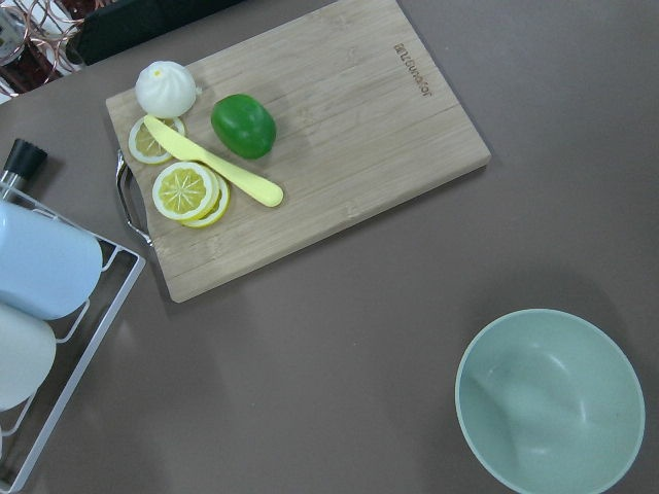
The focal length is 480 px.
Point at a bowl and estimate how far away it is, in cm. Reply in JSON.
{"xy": [550, 406], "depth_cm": 40.8}
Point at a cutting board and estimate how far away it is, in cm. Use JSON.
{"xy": [376, 131], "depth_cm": 47.3}
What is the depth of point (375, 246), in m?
0.46
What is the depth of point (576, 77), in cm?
49.1
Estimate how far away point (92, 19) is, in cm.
52.4
